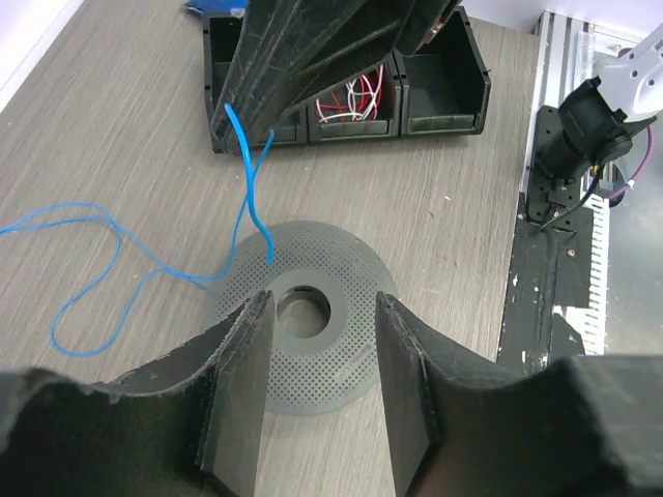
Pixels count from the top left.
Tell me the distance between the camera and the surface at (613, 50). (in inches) 26.5
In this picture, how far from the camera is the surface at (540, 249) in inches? 21.0
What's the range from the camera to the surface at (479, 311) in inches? 19.6
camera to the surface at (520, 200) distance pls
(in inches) 22.0
